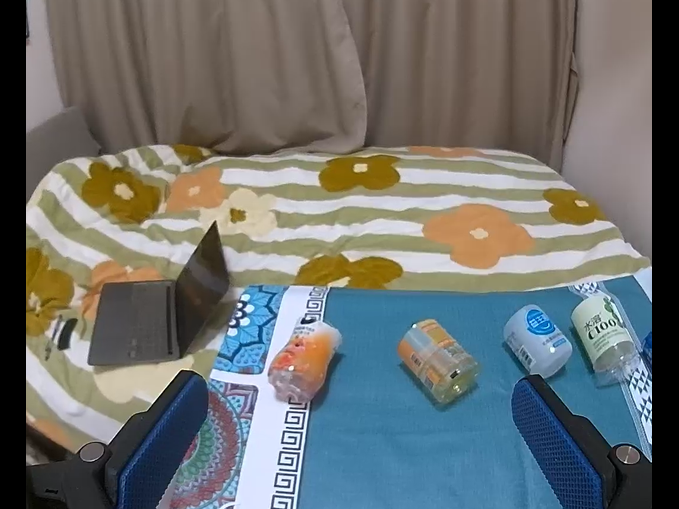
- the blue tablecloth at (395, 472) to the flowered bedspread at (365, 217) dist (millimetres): 754
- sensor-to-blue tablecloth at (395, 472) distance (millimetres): 308
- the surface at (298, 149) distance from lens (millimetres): 1400
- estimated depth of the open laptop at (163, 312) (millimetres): 780
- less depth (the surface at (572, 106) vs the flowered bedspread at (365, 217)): flowered bedspread at (365, 217)
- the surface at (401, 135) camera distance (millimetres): 1448
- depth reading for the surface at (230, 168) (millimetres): 1236
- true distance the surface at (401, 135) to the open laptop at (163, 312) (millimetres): 1133
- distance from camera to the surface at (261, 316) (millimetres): 487
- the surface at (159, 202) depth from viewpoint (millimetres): 1174
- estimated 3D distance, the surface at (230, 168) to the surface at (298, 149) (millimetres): 299
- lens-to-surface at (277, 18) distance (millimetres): 1100
